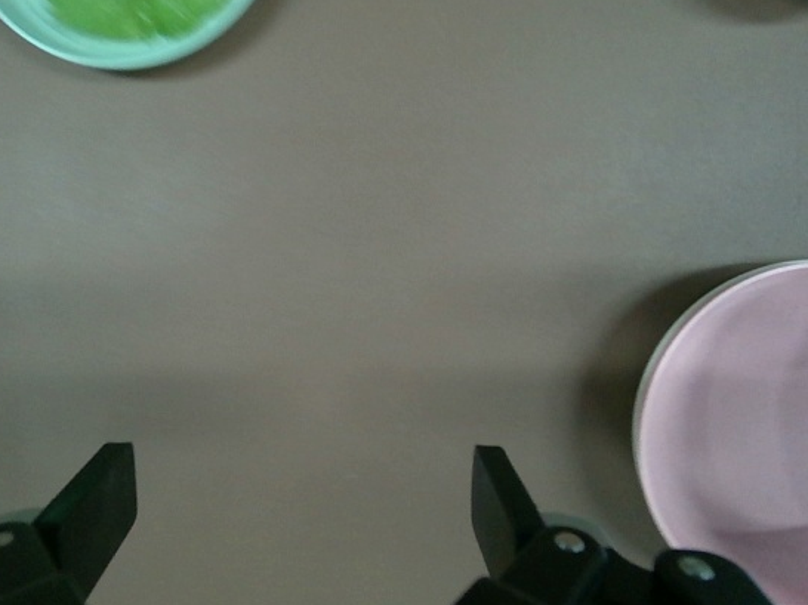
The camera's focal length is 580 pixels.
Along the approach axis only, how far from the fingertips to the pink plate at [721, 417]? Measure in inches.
6

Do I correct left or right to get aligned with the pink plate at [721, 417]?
right

